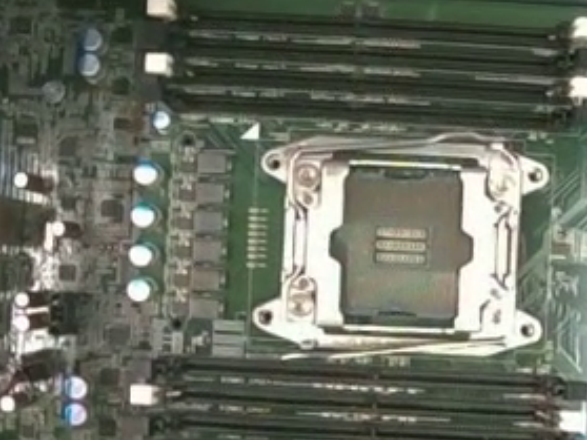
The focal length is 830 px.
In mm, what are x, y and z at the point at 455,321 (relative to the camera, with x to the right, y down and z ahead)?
(58, 36, 292)

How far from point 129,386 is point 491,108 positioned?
0.545 feet

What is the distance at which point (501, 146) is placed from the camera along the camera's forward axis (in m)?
0.29

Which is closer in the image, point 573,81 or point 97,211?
point 573,81

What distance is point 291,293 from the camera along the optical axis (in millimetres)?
297

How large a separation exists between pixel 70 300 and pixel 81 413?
41mm

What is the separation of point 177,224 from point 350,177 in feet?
0.21

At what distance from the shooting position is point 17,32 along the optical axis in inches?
12.55

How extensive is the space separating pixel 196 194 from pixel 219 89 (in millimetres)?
39

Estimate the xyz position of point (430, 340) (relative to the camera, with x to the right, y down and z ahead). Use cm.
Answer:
(5.0, 4.3, 29.5)

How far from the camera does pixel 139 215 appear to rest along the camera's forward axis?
30.3cm

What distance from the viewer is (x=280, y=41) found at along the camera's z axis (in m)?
0.31

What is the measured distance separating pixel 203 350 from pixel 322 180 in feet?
0.25

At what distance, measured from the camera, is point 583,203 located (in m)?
0.30

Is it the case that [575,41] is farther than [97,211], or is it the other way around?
[97,211]

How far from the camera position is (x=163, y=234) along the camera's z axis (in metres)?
0.31

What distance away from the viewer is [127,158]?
0.31m

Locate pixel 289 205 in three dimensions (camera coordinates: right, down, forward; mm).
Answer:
(-1, -5, 302)

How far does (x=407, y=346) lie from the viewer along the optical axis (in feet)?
0.97

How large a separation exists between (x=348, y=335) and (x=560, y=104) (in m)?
0.11
